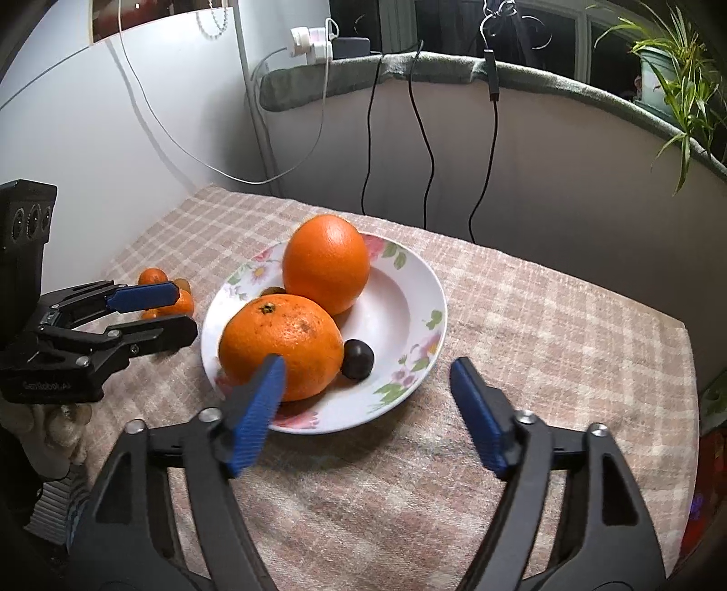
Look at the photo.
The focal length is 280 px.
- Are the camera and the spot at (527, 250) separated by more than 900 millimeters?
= No
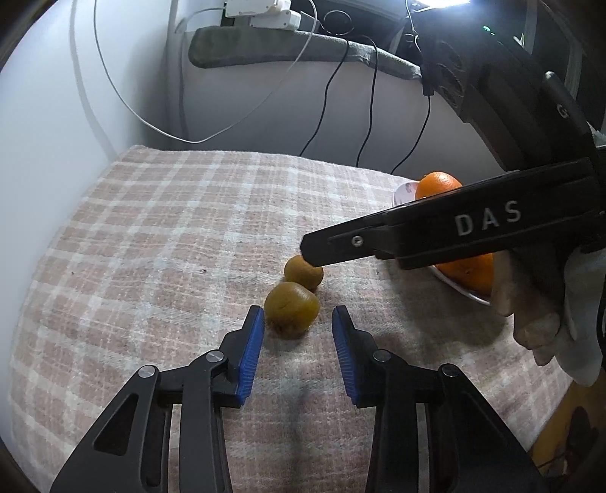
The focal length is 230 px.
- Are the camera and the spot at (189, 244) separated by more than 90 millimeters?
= Yes
